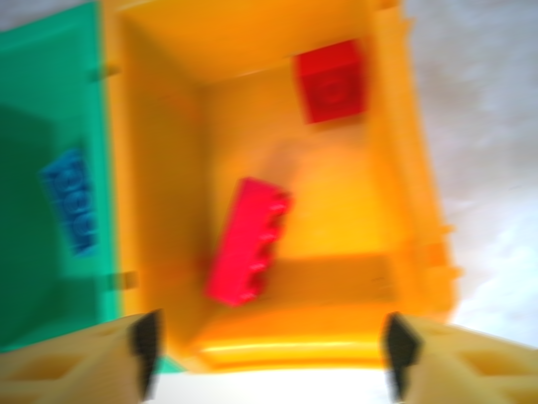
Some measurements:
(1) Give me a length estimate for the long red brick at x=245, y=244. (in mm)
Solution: ~64 mm.
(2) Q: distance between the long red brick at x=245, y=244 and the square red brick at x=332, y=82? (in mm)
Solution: ~93 mm.
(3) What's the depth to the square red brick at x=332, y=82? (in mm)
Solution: ~166 mm.
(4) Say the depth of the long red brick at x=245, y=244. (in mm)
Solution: ~168 mm.
